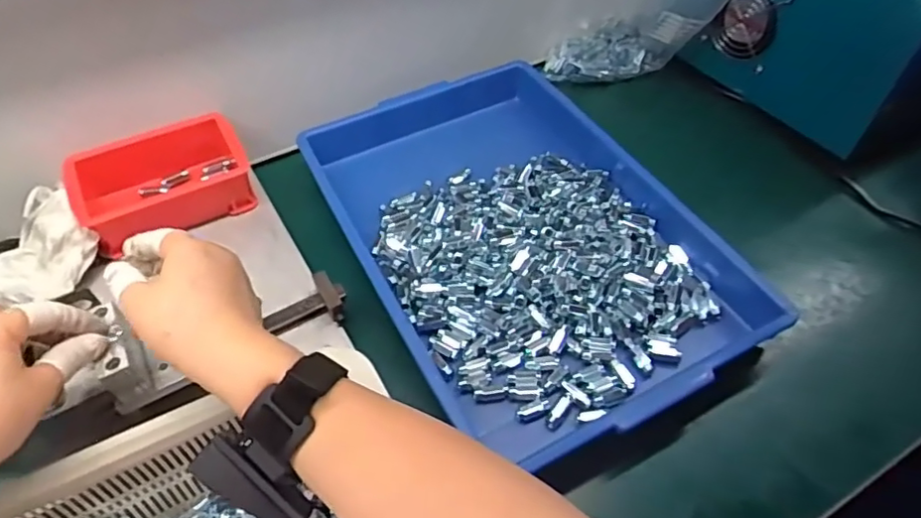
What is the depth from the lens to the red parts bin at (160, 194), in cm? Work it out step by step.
Edges: (73, 213), (247, 155)
Real span parallel to the image plane ≈ 17.5 cm
Apparent span = √((247 − 73)² + (213 − 155)²) = 183 px
Focal length ≈ 580 px
Depth = focal length × real span / apparent span = 580 × 17.5 / 183 = 55.5 cm
